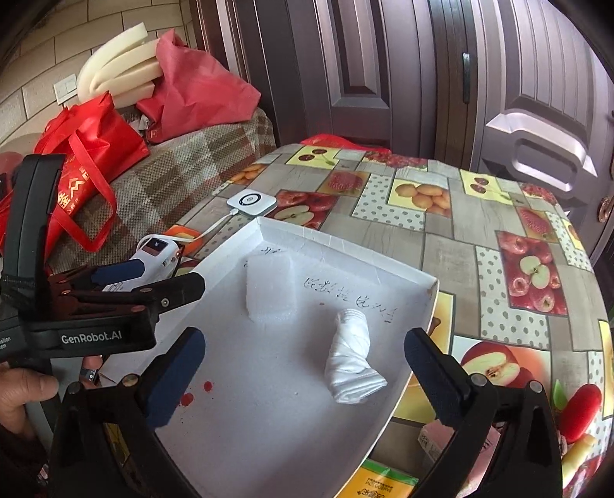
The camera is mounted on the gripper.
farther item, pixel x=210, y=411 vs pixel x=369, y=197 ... pixel x=369, y=197
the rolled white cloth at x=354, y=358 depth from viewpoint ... 17.7 cm
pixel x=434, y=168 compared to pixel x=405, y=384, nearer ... pixel x=405, y=384
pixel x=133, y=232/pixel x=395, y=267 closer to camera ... pixel x=395, y=267
